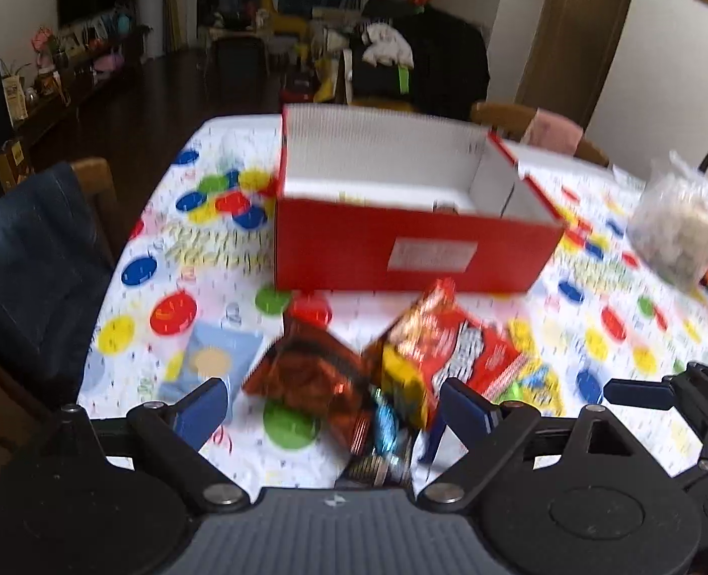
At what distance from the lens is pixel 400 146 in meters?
0.481

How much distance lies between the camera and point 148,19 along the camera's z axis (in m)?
3.081

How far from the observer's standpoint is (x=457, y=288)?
385 millimetres

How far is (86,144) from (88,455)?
8.915ft

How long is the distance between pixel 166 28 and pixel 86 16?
4.311 ft

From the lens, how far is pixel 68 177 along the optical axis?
0.421m

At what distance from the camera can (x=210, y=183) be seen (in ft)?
1.528

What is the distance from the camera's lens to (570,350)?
0.362 m

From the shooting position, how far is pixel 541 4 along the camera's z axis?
1600mm

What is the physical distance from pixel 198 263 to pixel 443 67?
1.981 metres

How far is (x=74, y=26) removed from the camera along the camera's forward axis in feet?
6.816

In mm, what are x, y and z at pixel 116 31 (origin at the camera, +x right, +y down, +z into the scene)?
(-2496, -2779, 2725)

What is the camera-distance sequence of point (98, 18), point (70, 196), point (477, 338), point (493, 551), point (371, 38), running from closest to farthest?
point (493, 551)
point (477, 338)
point (70, 196)
point (371, 38)
point (98, 18)

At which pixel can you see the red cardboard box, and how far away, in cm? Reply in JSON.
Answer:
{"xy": [409, 255], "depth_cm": 33.8}

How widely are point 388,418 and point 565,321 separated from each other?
27.2cm

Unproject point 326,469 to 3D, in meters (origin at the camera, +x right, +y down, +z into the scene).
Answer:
(-0.019, 0.132, 0.250)

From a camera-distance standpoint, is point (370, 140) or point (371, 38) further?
point (371, 38)

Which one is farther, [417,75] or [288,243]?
[417,75]
